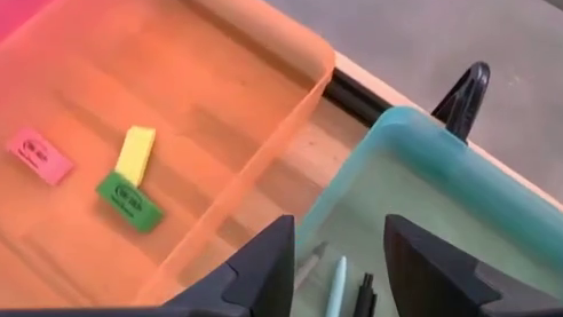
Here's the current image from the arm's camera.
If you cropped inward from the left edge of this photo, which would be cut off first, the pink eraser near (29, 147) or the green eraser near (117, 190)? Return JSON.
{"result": "the pink eraser"}
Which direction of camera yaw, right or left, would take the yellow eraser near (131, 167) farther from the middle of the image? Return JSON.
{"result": "right"}
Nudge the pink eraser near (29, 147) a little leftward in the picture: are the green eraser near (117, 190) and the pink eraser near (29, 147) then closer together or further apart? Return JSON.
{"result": "further apart"}
